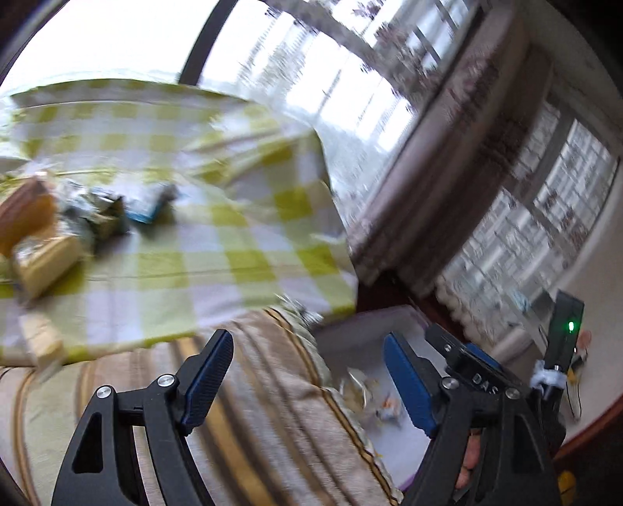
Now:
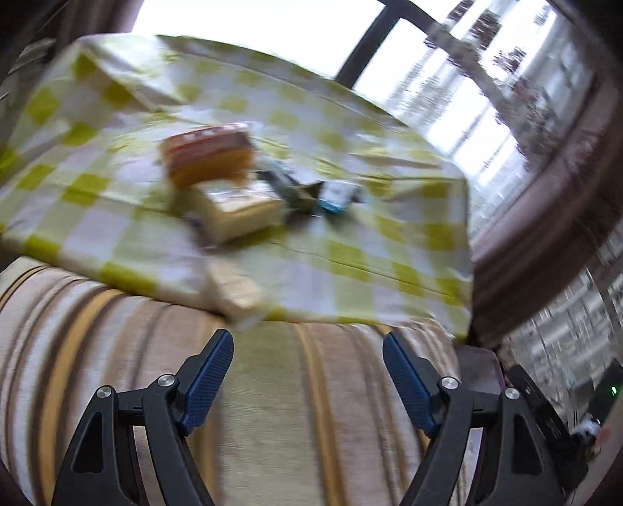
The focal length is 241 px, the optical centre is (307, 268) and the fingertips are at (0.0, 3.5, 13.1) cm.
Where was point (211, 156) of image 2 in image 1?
[18, 216]
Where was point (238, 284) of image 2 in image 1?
[40, 336]
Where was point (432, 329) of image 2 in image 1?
[257, 323]
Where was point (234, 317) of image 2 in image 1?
[39, 368]
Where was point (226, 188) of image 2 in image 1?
[31, 242]
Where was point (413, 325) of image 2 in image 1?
[229, 327]
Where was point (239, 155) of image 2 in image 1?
[40, 204]
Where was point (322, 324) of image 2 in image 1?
[120, 353]
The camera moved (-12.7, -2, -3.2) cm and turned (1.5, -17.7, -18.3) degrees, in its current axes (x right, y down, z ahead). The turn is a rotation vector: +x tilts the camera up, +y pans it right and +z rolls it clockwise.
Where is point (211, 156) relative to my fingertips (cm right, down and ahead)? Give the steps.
Same point in image 1: (18, 216)
Lens distortion: too large to triangulate
Depth ~ 21.5 cm
Right of the camera ~ -9.9 cm
Down from the camera ~ -11.6 cm
Offset = (right, down, depth) - fingertips = (-9.9, -11.6, 21.5) - (0.0, 3.5, 13.1) = (-9.9, -15.1, 8.4) cm
Would closing now pinch that exact spot? no
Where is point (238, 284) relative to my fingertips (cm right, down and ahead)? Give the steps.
Same point in image 1: (40, 336)
Lens distortion: too large to triangulate
Depth ~ 18.2 cm
Right of the camera ~ -5.4 cm
Down from the camera ~ 1.3 cm
Offset = (right, down, depth) - fingertips = (-5.4, 1.3, 18.2) - (0.0, 3.5, 13.1) = (-5.4, -2.2, 5.1) cm
Would closing now pinch that exact spot? no
